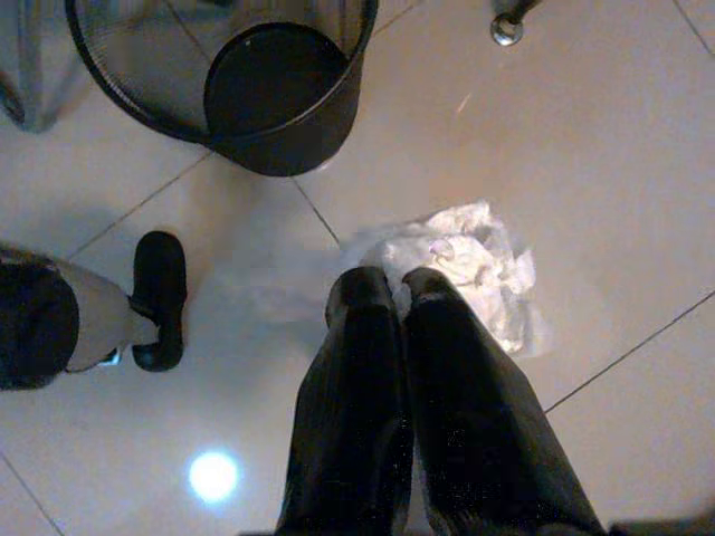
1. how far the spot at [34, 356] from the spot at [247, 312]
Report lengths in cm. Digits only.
35
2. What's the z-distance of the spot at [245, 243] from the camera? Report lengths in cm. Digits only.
63
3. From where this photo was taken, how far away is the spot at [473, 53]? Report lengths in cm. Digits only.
63
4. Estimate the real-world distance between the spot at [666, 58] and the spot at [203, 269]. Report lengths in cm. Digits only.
73
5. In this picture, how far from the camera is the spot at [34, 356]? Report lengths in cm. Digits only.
28
